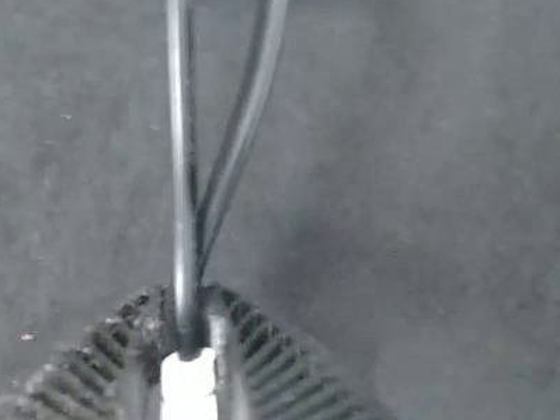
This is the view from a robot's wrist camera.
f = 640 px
Has the spot at (x=521, y=316) got more than 9.9 centimeters of space between it and the camera?
a) No b) Yes
Answer:
b
Which one is farther, camera-wise: the spot at (x=32, y=45) or the spot at (x=285, y=394)?
a) the spot at (x=285, y=394) b) the spot at (x=32, y=45)
Answer:
b
distance from the spot at (x=285, y=394) to the spot at (x=389, y=193)?
a) 5.1 centimeters b) 7.7 centimeters
Answer:
b
At what distance from the camera does the spot at (x=389, y=193) appear?
a) 24.7 centimeters b) 7.2 centimeters c) 16.4 centimeters d) 10.8 centimeters
Answer:
c
Depth estimate for the spot at (x=25, y=231), please.
a) 10.4 centimeters b) 15.3 centimeters
Answer:
b
Let me know the depth of the spot at (x=536, y=340).
a) 4.6 centimeters b) 7.2 centimeters c) 17.5 centimeters d) 11.2 centimeters
Answer:
c
Could you estimate how far the spot at (x=542, y=87) is from the camera?
a) 11.7 centimeters b) 5.9 centimeters c) 8.3 centimeters d) 16.4 centimeters
Answer:
d
dist the spot at (x=536, y=340) to the spot at (x=521, y=316)? [centimeters]
Answer:
0.8 centimeters
